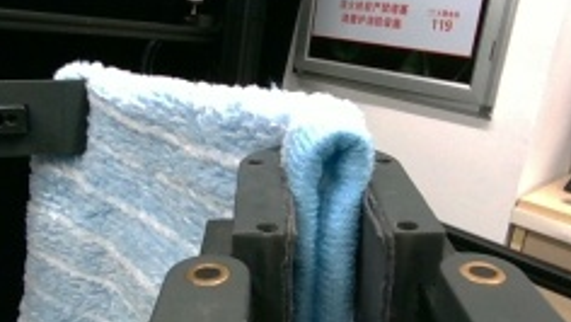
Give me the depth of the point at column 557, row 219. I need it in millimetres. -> 1203 mm
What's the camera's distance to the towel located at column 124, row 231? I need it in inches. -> 6.5 in
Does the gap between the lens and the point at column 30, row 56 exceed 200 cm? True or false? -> false
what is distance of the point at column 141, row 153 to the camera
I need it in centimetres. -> 15.8 cm
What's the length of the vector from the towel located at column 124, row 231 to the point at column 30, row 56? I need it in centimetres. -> 116.8 cm
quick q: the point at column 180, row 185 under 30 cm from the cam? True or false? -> true
